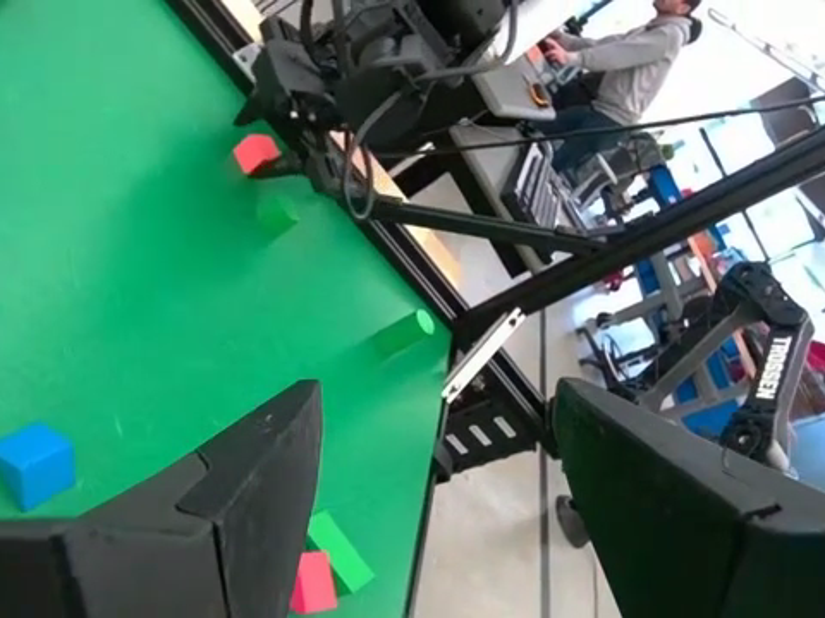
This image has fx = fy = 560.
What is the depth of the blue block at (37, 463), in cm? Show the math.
Physical span ≈ 3.8 cm
Edges: (19, 432), (54, 493)
Apparent span = √((54 − 19)² + (493 − 432)²) = 70 px
Distance from the camera = focal length × physical span / apparent span = 560 × 3.8 / 70 = 30.4 cm
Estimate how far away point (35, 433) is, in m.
0.30
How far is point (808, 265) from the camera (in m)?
4.29
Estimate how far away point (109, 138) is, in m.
0.45
